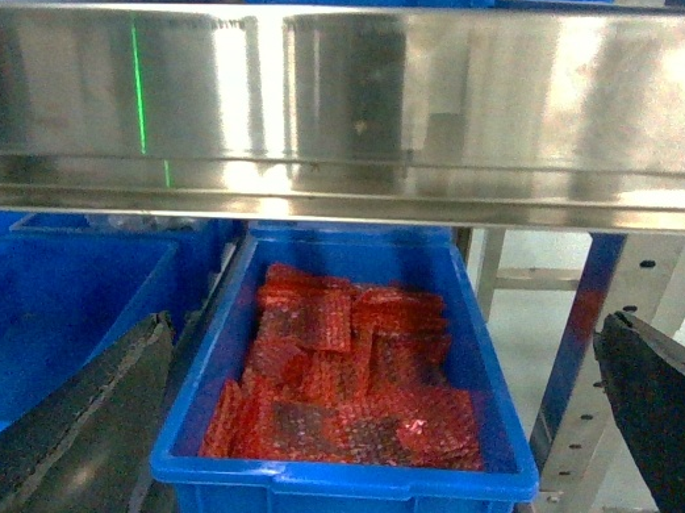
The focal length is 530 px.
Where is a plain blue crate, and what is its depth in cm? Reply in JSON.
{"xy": [209, 486], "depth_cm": 46.9}
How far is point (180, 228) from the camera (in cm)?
92.3
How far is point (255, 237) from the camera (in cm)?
89.2
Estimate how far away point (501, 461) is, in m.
0.506
